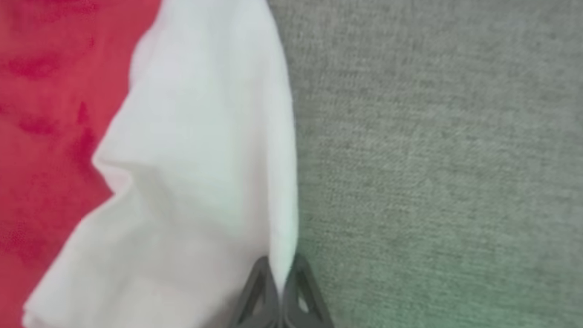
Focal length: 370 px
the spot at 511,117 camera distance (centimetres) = 10
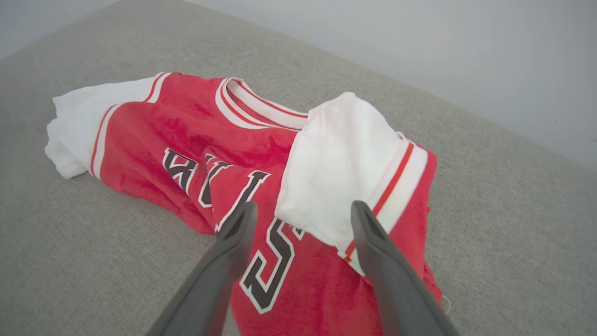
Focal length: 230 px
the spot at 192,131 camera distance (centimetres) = 19
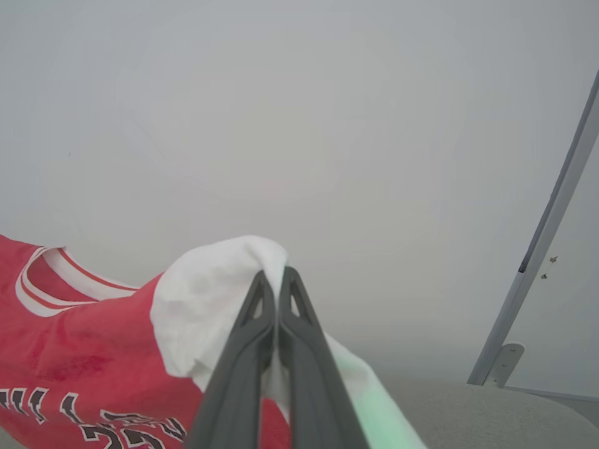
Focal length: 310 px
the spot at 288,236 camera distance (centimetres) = 55
